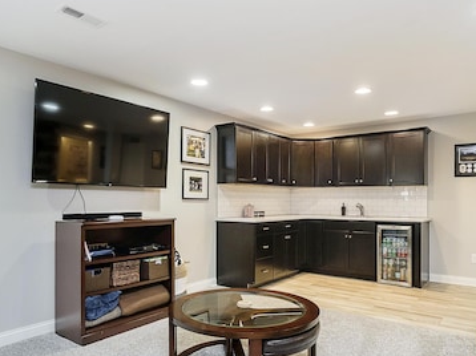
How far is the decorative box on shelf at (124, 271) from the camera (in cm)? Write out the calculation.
Edge pixels: (111, 273), (140, 273)
Actual size ~ 26.6 cm
Size in the image = 140 - 111 = 29 px
Focal length ~ 390 px
Depth = focal length * actual size / size in the image = 390 * 26.6 / 29 = 357.7 cm
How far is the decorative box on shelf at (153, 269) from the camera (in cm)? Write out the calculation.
Edge pixels: (140, 268), (169, 268)
Actual size ~ 28.5 cm
Size in the image = 169 - 140 = 29 px
Depth = focal length * actual size / size in the image = 390 * 28.5 / 29 = 383.3 cm
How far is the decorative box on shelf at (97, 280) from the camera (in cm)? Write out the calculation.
Edge pixels: (84, 279), (111, 279)
Actual size ~ 23.4 cm
Size in the image = 111 - 84 = 27 px
Depth = focal length * actual size / size in the image = 390 * 23.4 / 27 = 338.0 cm
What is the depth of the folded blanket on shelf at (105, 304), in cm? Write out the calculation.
Edge pixels: (84, 309), (118, 303)
Actual size ~ 30.4 cm
Size in the image = sqrt((118 - 84)**2 + (309 - 303)**2) = 35 px
Depth = focal length * actual size / size in the image = 390 * 30.4 / 35 = 338.7 cm
